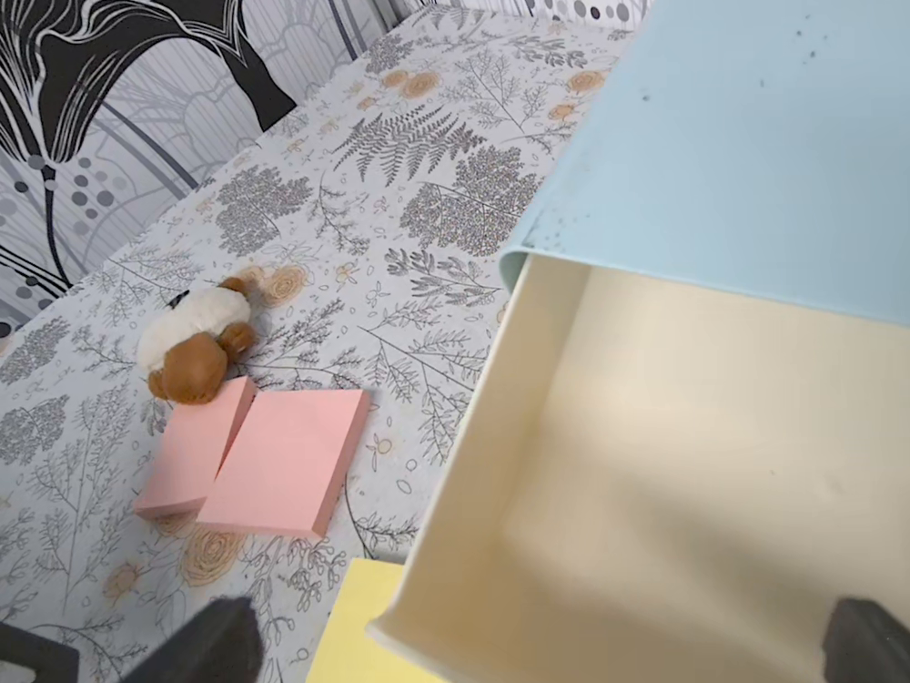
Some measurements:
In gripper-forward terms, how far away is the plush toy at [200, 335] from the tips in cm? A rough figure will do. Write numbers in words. twenty-eight centimetres
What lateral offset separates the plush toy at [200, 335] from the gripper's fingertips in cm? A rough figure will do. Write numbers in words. twenty-two centimetres to the left
